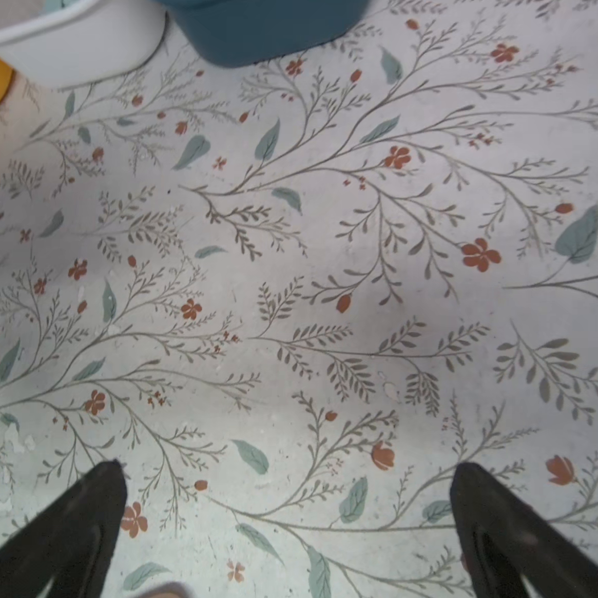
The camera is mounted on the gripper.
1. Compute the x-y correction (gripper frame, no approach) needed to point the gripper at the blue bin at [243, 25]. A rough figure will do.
Left: 3 centimetres, up: 13 centimetres.
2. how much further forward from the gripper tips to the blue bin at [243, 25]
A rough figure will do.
~22 centimetres.
